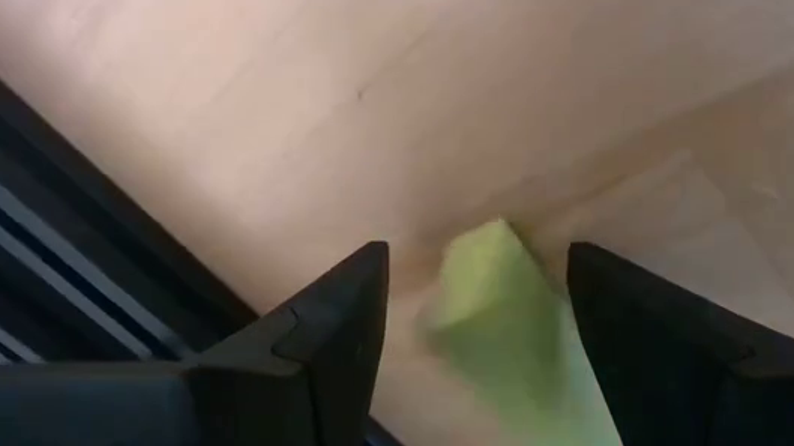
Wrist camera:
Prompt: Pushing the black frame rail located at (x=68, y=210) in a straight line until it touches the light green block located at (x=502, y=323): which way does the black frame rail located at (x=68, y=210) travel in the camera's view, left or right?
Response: right

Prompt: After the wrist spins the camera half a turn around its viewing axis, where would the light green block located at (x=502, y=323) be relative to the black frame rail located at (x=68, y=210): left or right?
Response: left

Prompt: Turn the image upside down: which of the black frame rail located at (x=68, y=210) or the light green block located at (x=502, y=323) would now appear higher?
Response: the light green block

